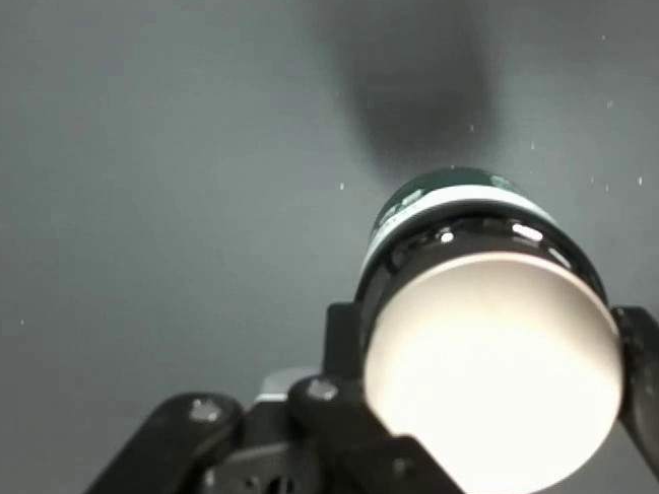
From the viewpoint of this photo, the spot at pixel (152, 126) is 351 mm away.
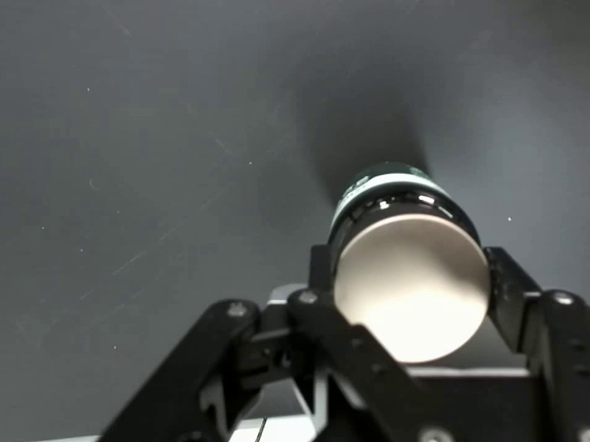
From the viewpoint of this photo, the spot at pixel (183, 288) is 322 mm away.
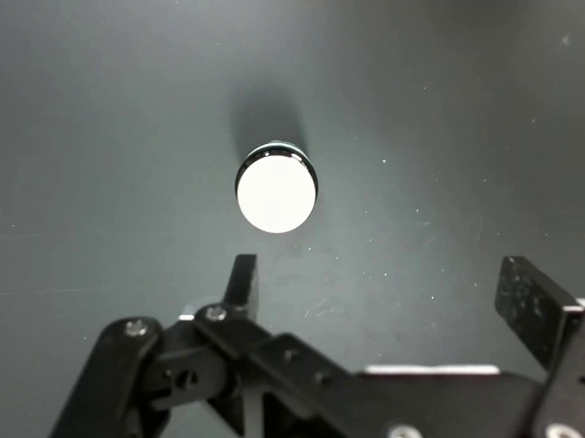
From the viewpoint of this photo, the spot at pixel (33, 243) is 438 mm away.
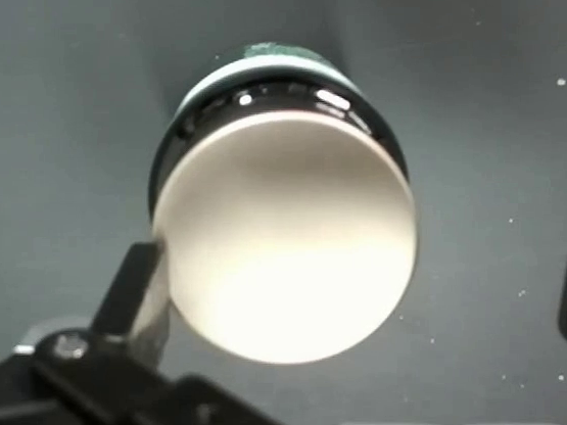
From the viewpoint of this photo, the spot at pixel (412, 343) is 300 mm away.
